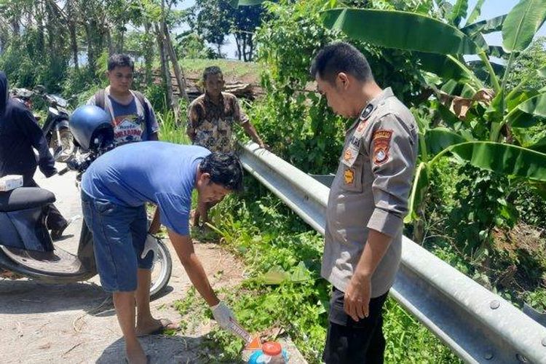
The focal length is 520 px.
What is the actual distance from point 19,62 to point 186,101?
41.9 ft

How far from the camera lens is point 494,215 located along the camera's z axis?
4797 millimetres

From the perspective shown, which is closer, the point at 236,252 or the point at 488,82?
the point at 236,252

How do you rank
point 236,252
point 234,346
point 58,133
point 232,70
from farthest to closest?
1. point 232,70
2. point 58,133
3. point 236,252
4. point 234,346

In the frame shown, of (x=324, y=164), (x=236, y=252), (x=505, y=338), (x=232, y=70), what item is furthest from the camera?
(x=232, y=70)

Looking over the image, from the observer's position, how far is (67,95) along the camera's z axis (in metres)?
16.1

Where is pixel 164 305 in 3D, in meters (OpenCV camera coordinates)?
(-0.80, 0.91, 3.87)

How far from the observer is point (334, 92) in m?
2.35

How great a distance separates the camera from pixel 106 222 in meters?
3.04

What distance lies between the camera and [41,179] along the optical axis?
7465mm

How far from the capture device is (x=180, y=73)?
10008 mm

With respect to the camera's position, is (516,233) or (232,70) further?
(232,70)

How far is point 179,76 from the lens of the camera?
991 cm

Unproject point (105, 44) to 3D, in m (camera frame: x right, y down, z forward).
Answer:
(-5.71, -4.69, 17.73)

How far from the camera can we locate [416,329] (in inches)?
127

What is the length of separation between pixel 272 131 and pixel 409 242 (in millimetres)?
3395

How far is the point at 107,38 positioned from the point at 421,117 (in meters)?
14.6

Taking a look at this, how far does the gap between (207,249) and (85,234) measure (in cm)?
131

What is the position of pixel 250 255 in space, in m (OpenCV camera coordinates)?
(-0.20, 0.63, 4.47)

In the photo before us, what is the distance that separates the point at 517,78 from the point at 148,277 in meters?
5.68

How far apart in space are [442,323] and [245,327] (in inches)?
56.2

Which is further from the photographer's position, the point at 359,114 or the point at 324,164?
the point at 324,164

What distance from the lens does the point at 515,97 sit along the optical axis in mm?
4742
